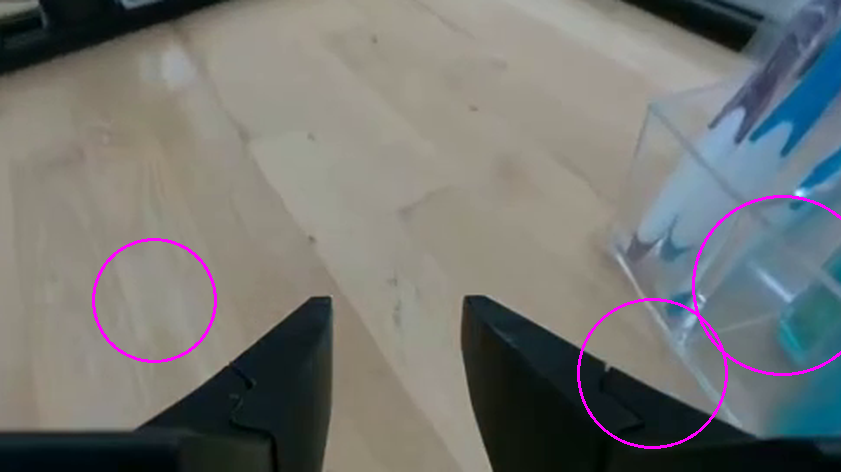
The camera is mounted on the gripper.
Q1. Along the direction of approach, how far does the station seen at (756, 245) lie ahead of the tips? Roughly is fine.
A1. 75 mm

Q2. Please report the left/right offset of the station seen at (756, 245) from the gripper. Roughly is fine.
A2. 128 mm to the right

